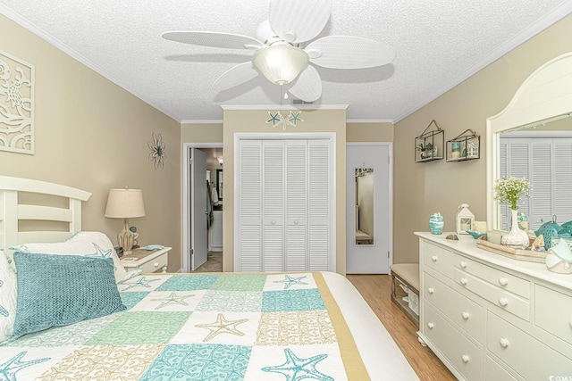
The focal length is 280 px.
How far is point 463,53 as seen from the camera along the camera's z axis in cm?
230

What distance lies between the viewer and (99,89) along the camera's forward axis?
2.64 m

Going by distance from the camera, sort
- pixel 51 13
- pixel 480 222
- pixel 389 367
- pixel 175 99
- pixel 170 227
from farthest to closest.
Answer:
pixel 170 227 → pixel 175 99 → pixel 480 222 → pixel 51 13 → pixel 389 367

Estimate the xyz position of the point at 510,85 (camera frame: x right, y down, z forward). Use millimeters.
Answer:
(1698, -797, 2141)

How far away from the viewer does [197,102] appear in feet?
12.0

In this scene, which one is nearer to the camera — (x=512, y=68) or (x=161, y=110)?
(x=512, y=68)

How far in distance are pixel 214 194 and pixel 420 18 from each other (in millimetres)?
5432

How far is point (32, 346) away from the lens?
3.75 feet

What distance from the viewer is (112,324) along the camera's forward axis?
1328mm

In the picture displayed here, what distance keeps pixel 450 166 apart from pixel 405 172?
118cm

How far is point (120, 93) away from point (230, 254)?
7.65 feet

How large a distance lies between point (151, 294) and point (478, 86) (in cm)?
306

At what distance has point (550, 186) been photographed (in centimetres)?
182

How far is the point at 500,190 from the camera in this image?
6.39 ft

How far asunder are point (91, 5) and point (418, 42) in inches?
87.5

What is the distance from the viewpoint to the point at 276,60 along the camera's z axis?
142 centimetres

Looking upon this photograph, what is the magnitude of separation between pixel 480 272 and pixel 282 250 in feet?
8.26

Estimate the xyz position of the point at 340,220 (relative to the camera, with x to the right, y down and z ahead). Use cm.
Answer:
(74, 41, 382)

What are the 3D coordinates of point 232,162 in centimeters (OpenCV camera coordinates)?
(-73, -38, 389)

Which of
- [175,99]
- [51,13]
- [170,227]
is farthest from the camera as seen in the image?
[170,227]

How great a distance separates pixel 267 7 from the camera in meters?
1.76

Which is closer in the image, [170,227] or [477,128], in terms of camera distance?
[477,128]

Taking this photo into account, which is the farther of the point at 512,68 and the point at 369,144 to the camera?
the point at 369,144
